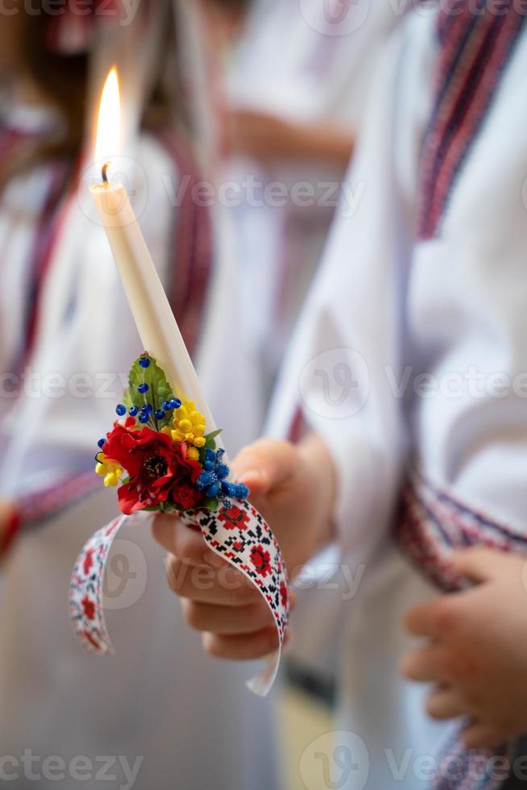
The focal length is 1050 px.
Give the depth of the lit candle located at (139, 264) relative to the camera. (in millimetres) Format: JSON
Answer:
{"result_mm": 390}
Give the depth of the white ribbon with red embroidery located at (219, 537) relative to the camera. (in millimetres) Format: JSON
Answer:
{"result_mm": 405}
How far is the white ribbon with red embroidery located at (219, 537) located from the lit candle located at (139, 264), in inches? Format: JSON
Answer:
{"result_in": 4.3}
